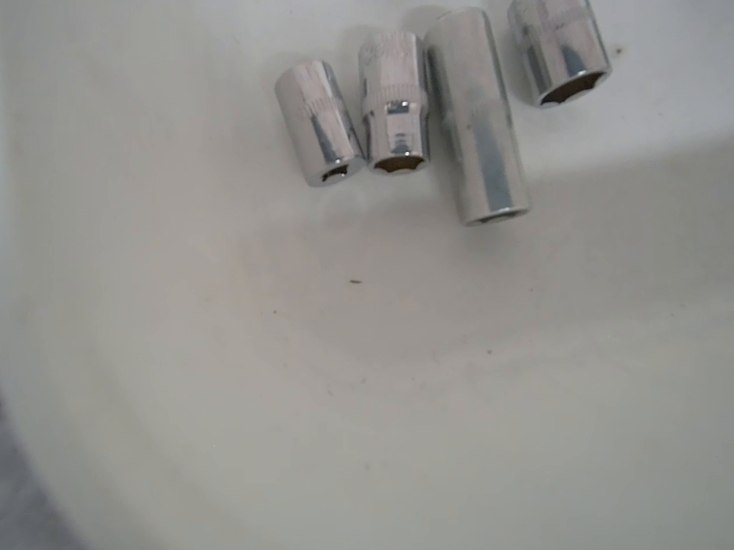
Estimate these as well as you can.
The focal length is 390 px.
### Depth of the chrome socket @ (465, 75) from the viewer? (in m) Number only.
0.094

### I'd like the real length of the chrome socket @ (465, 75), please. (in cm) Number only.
5.0

